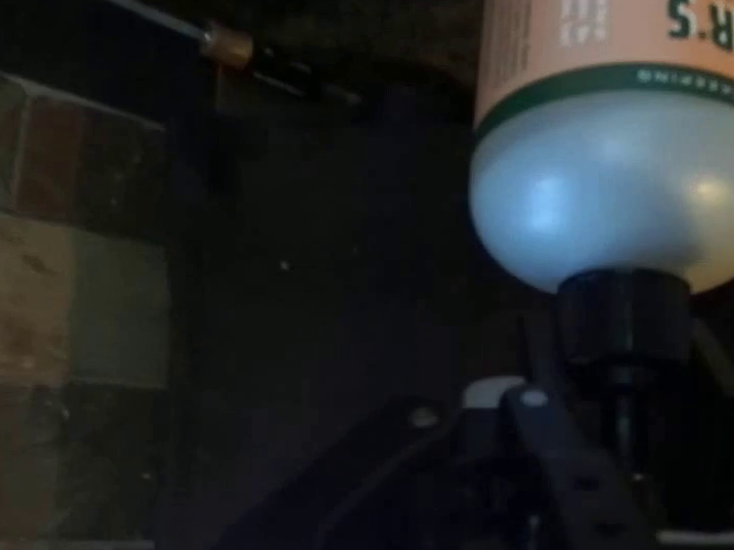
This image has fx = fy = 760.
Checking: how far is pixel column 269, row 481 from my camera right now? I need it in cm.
23.9 centimetres.
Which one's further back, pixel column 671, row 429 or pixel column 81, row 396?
Pixel column 81, row 396.
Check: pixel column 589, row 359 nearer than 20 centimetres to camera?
Yes.
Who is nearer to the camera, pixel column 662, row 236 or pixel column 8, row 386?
Pixel column 662, row 236.
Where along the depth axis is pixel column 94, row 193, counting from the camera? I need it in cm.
26.7 centimetres.
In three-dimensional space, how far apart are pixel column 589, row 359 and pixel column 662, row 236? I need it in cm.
2.7 centimetres.
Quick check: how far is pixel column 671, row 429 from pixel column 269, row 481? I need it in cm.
13.7 centimetres.
